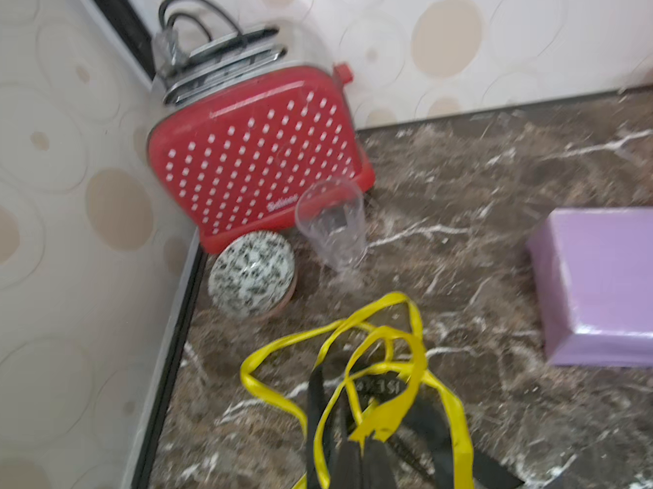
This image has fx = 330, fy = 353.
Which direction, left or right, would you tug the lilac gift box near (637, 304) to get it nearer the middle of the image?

left

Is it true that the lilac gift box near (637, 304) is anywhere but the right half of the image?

no

